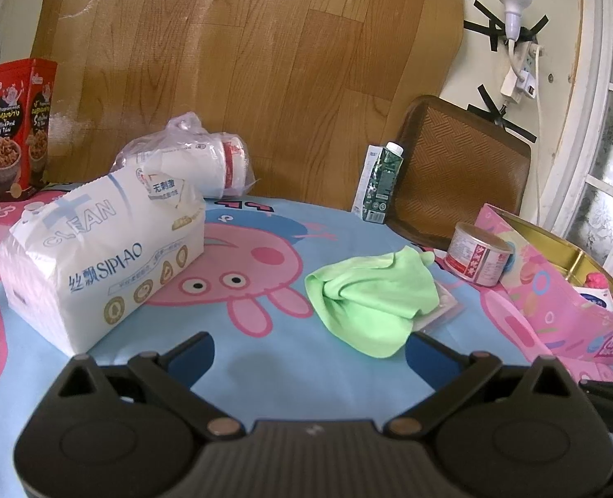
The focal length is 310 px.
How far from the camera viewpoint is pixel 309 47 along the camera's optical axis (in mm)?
399

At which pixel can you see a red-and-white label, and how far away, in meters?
[477,253], 0.327 meters

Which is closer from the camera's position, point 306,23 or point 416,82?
point 306,23

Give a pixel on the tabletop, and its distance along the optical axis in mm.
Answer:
[265, 363], 167 mm

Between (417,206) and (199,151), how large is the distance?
0.388 meters

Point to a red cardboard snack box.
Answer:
(17, 129)

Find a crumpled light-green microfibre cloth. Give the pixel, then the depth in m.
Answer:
(368, 299), 0.208 m

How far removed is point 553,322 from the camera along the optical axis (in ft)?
0.765

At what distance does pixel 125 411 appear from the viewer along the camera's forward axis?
0.186ft

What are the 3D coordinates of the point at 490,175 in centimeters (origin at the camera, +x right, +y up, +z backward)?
(36.9, 15.3, -52.8)

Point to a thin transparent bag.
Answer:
(195, 157)

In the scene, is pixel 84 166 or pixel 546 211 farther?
pixel 546 211

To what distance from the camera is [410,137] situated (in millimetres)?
483

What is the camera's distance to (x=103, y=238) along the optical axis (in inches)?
5.43

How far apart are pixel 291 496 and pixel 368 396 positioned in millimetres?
134

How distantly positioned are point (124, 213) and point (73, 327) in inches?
2.78

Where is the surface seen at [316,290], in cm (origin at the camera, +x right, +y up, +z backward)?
(0.7, -3.1, -22.3)

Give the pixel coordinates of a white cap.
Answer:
[394,149]

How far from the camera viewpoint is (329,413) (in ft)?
0.472

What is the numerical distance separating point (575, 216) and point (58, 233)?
36.05 inches

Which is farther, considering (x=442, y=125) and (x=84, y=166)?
(x=442, y=125)

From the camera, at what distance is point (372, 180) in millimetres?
456

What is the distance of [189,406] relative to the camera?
0.216ft
